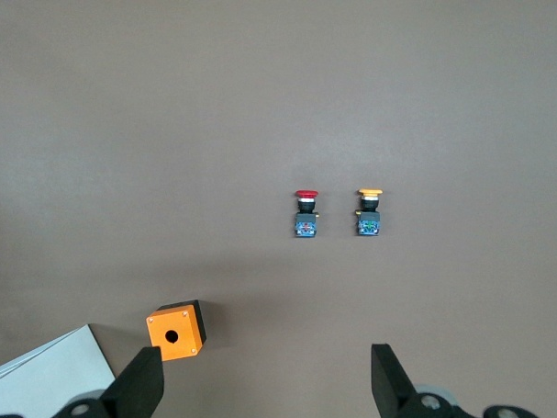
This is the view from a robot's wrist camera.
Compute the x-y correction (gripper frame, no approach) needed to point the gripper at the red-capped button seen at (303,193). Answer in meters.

Aligning the claw with the red-capped button seen at (303,193) in the end effector's frame takes 0.037 meters right and 0.057 meters up.

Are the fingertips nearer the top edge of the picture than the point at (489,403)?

Yes.

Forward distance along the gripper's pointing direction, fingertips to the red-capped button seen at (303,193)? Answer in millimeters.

The approach depth from the fingertips to the red-capped button seen at (303,193) is about 438 millimeters.

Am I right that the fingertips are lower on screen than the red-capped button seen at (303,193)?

Yes.

